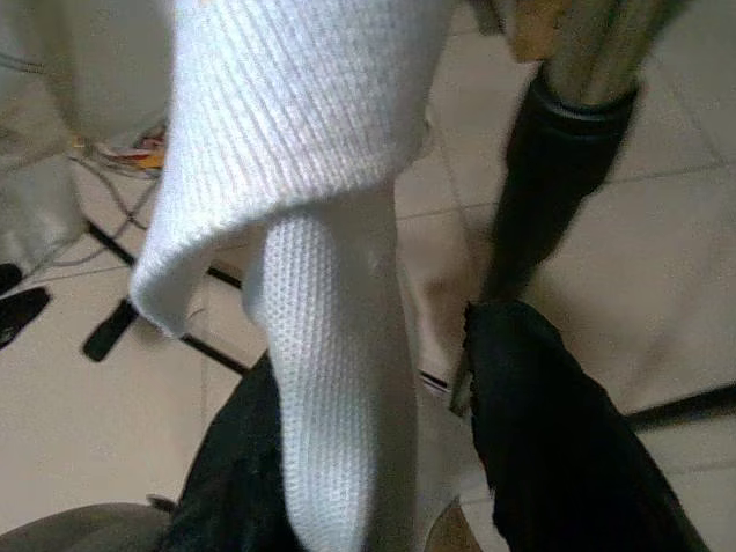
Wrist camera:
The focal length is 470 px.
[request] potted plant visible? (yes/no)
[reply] no
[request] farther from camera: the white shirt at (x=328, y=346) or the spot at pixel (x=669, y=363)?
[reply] spot at pixel (x=669, y=363)
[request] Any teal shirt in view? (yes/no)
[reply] no
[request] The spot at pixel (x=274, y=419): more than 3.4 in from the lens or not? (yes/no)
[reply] no
